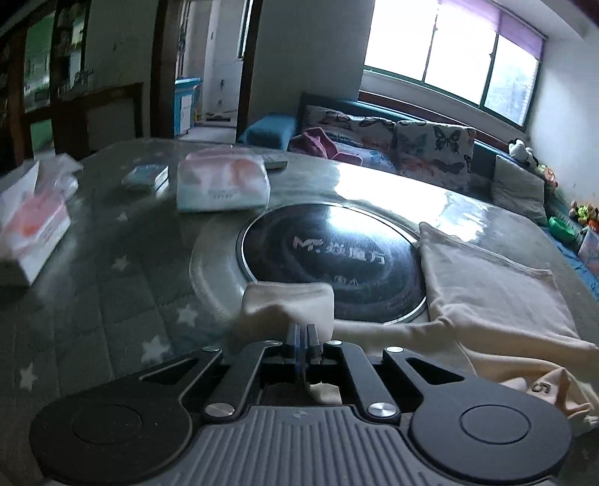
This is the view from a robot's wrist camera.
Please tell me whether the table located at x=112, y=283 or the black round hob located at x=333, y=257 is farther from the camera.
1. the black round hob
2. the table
1
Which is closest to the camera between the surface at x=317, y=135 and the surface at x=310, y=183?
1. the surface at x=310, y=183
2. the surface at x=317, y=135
1
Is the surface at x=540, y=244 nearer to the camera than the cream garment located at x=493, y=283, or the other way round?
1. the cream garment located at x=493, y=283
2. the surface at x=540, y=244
1
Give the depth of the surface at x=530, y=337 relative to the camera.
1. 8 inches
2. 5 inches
1
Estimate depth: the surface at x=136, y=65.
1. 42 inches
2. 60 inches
2
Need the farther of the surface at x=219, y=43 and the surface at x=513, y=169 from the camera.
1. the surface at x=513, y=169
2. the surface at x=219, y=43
2
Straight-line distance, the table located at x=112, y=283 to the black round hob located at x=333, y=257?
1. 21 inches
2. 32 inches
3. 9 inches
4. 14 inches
3
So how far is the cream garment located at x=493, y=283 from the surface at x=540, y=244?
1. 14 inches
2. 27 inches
1
